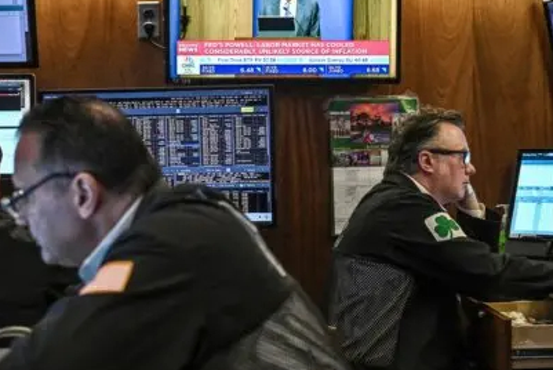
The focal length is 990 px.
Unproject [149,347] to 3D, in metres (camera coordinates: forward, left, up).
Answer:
(1.43, 0.19, -0.24)

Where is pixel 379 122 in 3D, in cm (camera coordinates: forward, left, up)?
(399, -42, 25)

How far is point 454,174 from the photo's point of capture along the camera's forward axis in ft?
10.1

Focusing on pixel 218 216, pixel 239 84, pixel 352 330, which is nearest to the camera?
pixel 218 216

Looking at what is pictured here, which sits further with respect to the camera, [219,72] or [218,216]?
[219,72]

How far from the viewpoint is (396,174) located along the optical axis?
306 centimetres

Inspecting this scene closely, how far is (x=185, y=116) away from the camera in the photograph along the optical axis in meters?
3.82

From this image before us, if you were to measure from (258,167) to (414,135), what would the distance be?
90 centimetres

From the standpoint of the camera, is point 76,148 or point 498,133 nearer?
point 76,148

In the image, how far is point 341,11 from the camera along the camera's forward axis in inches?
151

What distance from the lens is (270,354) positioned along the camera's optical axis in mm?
1536

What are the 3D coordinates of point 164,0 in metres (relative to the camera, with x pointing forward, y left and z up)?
(3.81, 0.43, 0.71)

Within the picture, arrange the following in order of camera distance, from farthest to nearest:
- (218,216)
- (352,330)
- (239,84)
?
(239,84) > (352,330) > (218,216)

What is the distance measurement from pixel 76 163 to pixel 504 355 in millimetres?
1841

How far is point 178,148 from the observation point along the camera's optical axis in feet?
12.6

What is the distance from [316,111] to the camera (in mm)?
4035

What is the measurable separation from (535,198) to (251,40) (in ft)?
4.23

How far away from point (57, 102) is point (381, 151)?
2419 mm

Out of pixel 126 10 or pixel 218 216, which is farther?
pixel 126 10

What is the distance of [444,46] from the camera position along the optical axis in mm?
4086

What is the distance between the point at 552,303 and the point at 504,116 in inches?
40.9

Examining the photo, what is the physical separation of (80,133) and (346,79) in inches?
92.6

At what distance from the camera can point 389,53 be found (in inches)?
152
